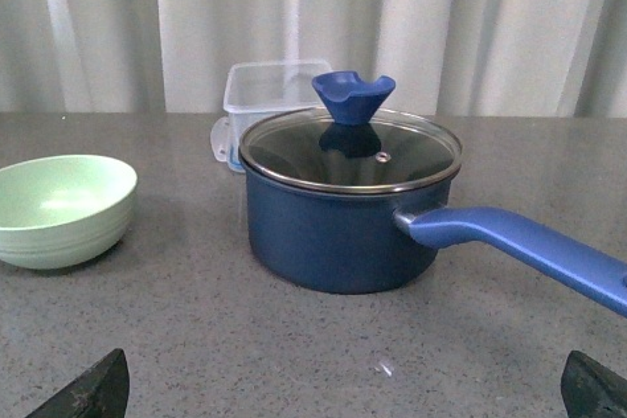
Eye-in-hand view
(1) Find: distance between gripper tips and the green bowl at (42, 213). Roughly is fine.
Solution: approx. 0.44 m
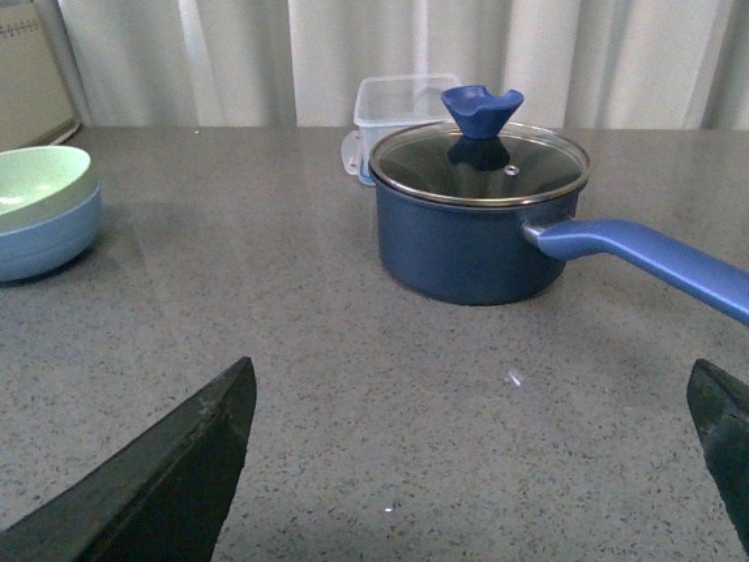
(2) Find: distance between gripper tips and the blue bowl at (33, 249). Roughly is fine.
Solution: approx. 0.42 m
